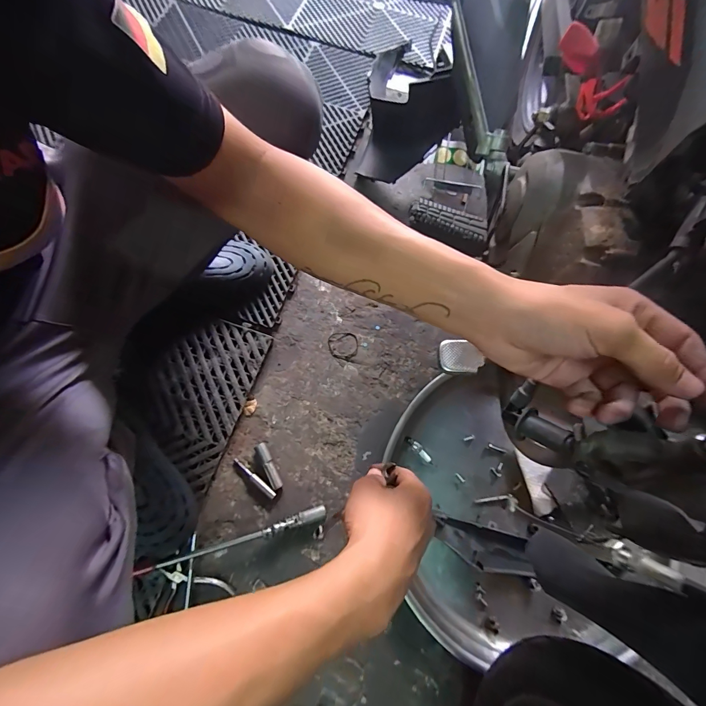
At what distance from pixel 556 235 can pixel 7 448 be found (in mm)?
514

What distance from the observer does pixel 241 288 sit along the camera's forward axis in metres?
0.667

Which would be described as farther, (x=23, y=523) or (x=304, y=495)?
(x=304, y=495)

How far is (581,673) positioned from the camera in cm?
31.2

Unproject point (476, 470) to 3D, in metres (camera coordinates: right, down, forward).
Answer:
(0.216, 0.206, 0.621)

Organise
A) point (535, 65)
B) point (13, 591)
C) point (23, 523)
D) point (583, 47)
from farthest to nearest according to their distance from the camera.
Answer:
point (535, 65)
point (583, 47)
point (23, 523)
point (13, 591)

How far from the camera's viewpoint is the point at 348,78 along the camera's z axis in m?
0.909

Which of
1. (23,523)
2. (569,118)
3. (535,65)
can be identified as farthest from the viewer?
(535,65)

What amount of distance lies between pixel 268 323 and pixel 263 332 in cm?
2.3

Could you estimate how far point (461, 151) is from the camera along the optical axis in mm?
797

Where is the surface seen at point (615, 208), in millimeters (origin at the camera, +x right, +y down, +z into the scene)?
(244, -135, 330)

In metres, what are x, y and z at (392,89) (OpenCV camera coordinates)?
(0.103, -0.695, 0.938)

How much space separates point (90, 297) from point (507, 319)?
16.87 inches

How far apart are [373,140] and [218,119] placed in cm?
63.4

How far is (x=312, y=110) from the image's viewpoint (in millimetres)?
337

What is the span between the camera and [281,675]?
0.190 m

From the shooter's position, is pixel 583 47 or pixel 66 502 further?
pixel 583 47

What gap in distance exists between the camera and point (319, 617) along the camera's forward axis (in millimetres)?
204

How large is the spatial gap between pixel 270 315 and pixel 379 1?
3.354ft

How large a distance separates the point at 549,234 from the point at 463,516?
0.458m

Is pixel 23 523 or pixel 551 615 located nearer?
pixel 23 523

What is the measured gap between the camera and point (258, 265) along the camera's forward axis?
0.658m

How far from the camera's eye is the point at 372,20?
3.233ft
